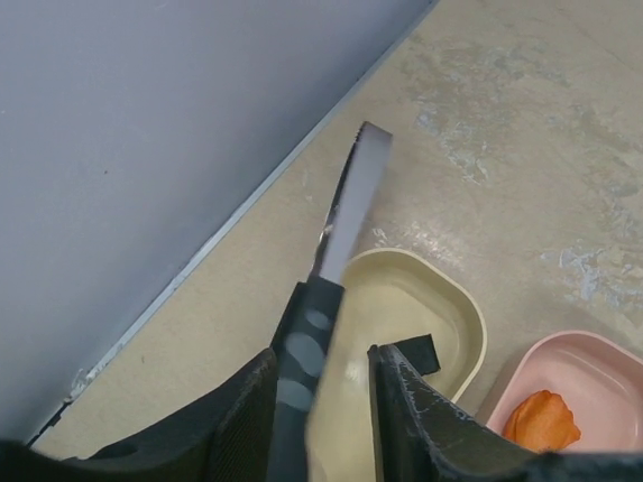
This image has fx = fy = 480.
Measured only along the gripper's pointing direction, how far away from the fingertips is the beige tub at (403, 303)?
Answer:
12.6 cm
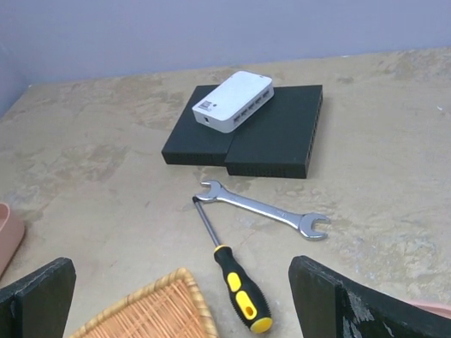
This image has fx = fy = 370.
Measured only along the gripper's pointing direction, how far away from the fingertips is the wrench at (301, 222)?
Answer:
18.5 cm
